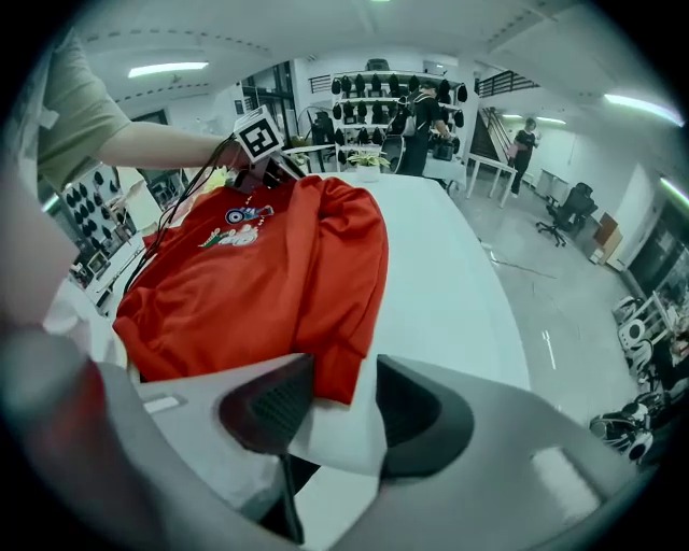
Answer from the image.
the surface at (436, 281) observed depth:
17.0 centimeters
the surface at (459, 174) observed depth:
150.2 centimeters
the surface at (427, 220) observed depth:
26.0 centimeters
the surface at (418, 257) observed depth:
19.7 centimeters
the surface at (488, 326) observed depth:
12.6 centimeters
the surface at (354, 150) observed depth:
231.5 centimeters
